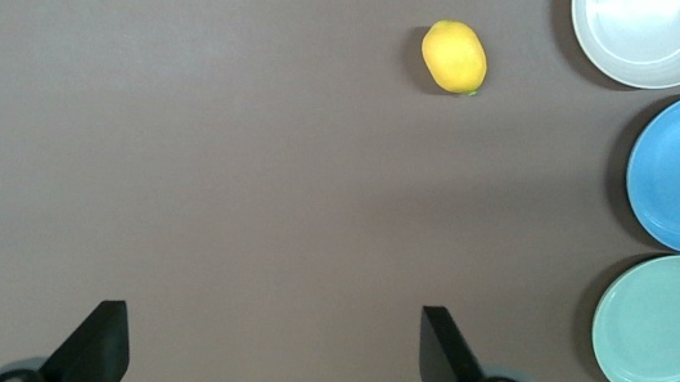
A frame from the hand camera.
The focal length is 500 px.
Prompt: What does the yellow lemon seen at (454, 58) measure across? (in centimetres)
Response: 6.4 cm.

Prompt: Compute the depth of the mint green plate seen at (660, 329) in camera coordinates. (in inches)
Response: 24.6 in.

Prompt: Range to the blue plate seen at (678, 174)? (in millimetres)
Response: 599 mm.

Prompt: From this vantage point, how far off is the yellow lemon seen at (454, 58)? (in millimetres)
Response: 538 mm.

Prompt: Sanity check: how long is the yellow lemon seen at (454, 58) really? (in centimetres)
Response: 9.1 cm.

